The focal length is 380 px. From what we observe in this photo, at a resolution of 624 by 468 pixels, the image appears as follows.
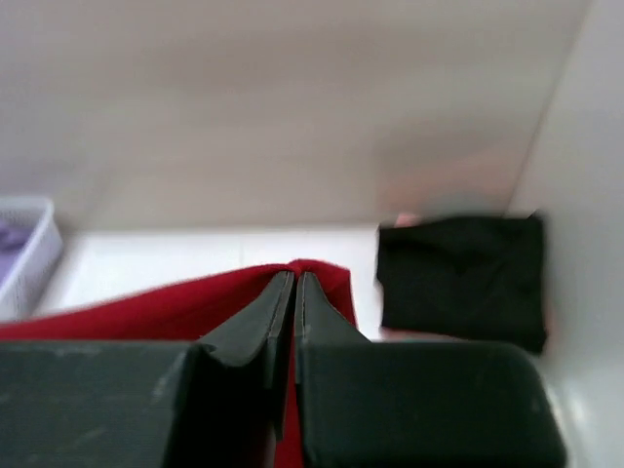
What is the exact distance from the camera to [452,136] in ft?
1.915

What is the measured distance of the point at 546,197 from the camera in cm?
56.2

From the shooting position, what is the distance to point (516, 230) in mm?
552

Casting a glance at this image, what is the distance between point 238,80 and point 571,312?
1.815 ft

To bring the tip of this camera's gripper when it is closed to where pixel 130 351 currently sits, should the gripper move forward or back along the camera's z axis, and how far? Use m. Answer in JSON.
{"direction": "back", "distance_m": 0.115}

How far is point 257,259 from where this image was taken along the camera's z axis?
724 millimetres

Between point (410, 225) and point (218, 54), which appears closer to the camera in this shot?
point (218, 54)

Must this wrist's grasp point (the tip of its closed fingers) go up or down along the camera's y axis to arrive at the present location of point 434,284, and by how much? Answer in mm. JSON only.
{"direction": "down", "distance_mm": 49}

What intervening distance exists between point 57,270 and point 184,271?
0.279 metres

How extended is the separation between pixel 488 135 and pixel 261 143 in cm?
35.1

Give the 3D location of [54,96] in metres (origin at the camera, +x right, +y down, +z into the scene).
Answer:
(-0.371, -0.206, 0.542)

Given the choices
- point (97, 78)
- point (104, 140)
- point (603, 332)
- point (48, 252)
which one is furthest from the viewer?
point (48, 252)

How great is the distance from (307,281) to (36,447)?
0.103m

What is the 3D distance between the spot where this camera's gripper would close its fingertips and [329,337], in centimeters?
6.8

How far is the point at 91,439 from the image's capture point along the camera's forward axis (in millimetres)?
30

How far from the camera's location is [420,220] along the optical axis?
60.4 centimetres

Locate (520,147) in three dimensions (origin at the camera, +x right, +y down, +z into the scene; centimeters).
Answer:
(32.7, -14.5, 59.5)

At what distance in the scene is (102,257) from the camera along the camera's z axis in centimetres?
77.3

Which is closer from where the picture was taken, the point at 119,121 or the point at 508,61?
the point at 508,61

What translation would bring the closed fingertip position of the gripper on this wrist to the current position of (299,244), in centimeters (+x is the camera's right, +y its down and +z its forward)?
(-1.8, -0.8, 58.5)

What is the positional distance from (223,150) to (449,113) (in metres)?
0.351

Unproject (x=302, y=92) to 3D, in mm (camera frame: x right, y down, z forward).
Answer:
(-13, -207, 533)

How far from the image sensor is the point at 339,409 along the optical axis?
3.1 cm

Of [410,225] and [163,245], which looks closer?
[410,225]

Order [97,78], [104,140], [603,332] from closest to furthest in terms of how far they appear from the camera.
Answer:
[603,332], [97,78], [104,140]

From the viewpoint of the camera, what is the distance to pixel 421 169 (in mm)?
637

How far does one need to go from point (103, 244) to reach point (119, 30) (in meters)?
0.465
